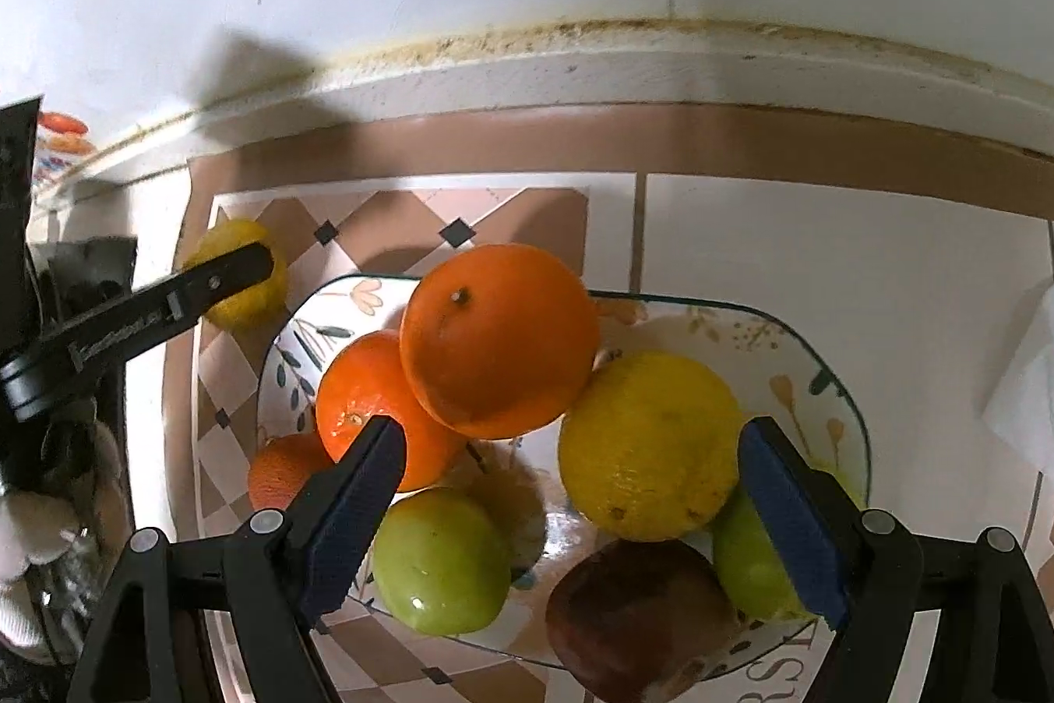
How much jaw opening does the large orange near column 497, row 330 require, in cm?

6.0 centimetres.

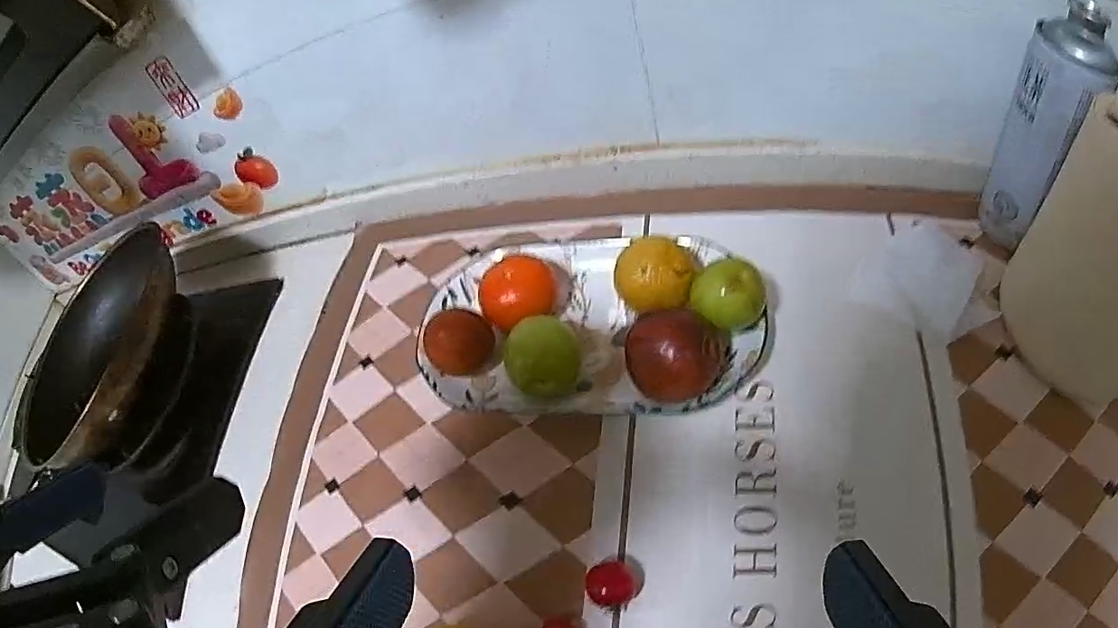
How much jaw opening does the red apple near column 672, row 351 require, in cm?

6.6 centimetres.

